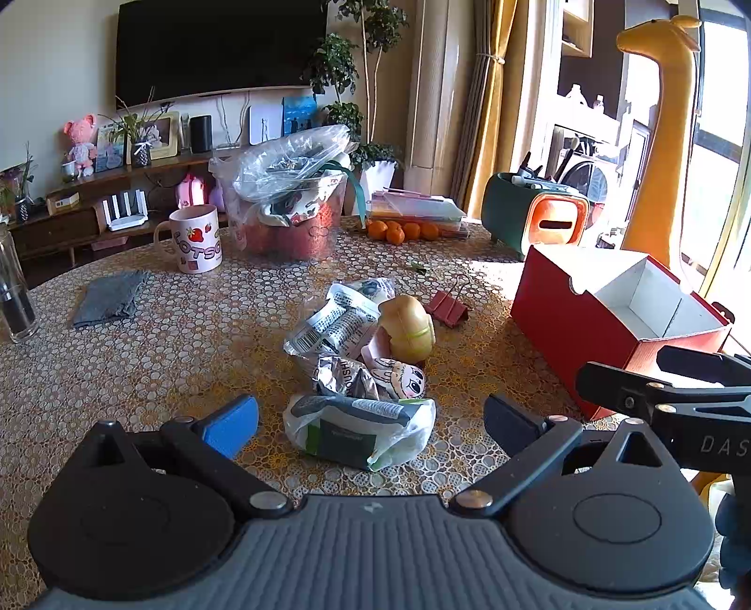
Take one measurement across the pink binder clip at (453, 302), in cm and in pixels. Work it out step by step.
Real size ≈ 4.6 cm
Endpoints: (445, 291), (465, 319)
Size in the image = √((465 − 445)² + (319 − 291)²) = 34 px
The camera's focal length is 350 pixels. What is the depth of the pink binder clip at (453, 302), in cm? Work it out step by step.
Depth = focal length × real size ÷ size in the image = 350 × 4.6 ÷ 34 = 47.4 cm
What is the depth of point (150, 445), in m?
0.079
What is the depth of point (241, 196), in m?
0.487
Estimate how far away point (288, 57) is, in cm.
149.2
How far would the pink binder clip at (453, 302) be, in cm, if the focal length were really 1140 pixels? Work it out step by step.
Depth = focal length × real size ÷ size in the image = 1140 × 4.6 ÷ 34 = 154.2 cm
